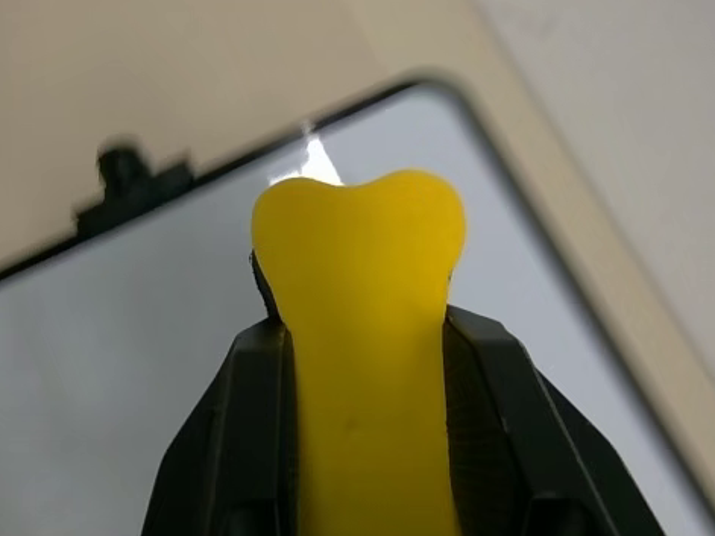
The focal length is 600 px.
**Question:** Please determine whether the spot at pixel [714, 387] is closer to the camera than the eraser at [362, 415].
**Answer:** no

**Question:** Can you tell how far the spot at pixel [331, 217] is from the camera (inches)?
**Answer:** 3.7 inches

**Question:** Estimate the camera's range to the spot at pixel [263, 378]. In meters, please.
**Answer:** 0.075 meters

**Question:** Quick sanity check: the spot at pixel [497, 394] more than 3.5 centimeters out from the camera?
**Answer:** yes

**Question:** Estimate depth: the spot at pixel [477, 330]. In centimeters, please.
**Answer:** 8.7 centimeters

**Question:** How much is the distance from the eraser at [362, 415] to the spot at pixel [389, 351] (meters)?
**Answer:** 0.010 meters

